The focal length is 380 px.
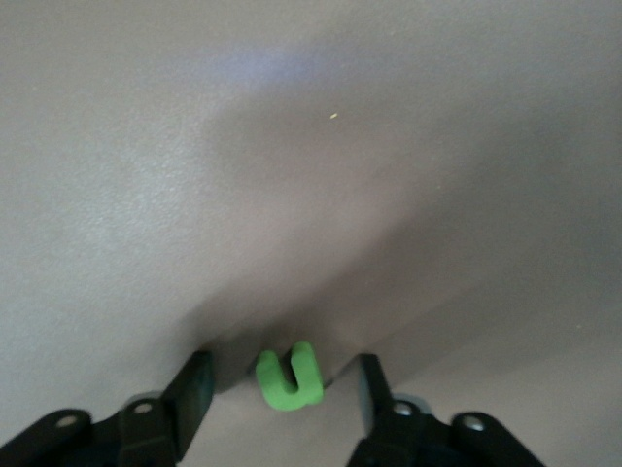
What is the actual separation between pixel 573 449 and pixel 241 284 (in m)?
0.161

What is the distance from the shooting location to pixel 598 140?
13.4 centimetres

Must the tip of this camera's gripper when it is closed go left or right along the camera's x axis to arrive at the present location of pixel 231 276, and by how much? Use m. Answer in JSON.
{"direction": "left", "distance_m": 0.021}

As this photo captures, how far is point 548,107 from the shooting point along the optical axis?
13.1 centimetres

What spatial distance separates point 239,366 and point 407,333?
6.9 cm

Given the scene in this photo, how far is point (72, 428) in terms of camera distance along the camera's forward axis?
0.101 metres

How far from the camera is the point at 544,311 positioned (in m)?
0.148

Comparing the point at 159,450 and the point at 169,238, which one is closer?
the point at 159,450

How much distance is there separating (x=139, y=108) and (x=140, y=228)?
4.3 centimetres

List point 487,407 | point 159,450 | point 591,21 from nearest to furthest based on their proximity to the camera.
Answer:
point 159,450 → point 591,21 → point 487,407

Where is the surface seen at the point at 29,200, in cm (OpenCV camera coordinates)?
(-10.5, -1.3, 13.8)

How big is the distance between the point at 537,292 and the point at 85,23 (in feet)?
0.625

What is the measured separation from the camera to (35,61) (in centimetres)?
12.8

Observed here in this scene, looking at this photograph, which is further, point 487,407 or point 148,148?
point 487,407

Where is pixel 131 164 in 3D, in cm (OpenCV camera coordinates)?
(-6.6, -2.5, 13.5)

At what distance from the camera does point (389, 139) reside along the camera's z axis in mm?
133

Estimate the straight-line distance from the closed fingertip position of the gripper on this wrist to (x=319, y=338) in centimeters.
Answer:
2.6

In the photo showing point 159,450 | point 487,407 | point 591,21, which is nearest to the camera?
point 159,450

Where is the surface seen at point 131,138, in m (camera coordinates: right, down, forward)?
(-0.065, -0.034, 0.133)

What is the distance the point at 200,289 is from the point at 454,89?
0.118 meters

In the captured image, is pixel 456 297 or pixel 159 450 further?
pixel 456 297

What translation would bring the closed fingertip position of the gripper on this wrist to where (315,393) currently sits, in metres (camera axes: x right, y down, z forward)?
(0.012, 0.003, -0.016)

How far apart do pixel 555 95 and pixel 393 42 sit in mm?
60

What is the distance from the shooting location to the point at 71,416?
10.6 centimetres

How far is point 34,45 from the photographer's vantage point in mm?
126

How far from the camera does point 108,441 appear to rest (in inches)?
4.15

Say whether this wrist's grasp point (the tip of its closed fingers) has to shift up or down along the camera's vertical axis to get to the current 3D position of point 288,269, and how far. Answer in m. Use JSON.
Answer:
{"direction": "up", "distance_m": 0.047}
